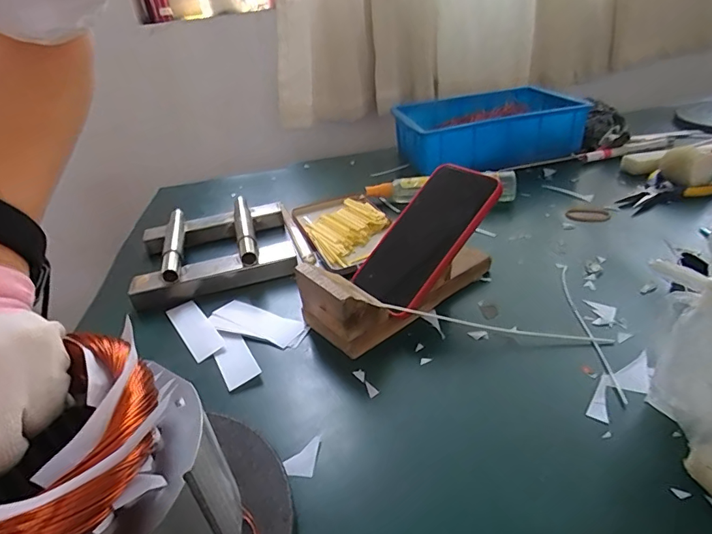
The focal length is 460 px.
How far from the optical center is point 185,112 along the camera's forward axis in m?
1.121

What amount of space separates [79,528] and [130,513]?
0.020 meters

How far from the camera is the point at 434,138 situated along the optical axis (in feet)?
2.321

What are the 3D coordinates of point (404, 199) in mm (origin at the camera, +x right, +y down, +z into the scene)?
(71, -101, 683)

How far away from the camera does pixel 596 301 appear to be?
1.505 ft

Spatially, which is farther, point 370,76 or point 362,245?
point 370,76

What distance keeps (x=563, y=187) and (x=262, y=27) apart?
77.7cm

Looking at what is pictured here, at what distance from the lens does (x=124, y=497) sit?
0.181 meters

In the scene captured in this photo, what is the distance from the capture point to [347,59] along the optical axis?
41.27 inches

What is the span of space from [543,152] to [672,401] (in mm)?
533

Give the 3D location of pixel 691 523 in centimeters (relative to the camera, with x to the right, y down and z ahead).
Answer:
(19.6, 15.0, 27.7)

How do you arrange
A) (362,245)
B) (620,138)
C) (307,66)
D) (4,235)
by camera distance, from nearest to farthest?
1. (4,235)
2. (362,245)
3. (620,138)
4. (307,66)

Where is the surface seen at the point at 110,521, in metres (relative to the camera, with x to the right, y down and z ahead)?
(-0.099, 0.103, 0.179)

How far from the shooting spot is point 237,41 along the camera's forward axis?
3.527 ft

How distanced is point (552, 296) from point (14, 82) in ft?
1.591

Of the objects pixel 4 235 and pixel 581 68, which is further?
pixel 581 68

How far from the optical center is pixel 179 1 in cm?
106.2

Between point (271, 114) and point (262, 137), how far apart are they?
0.198ft

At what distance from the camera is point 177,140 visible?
1123 millimetres

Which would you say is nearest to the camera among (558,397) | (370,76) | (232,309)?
(558,397)

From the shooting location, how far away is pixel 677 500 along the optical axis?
288 mm

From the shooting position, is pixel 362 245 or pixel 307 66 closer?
pixel 362 245

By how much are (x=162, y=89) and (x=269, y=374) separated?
95.9 cm
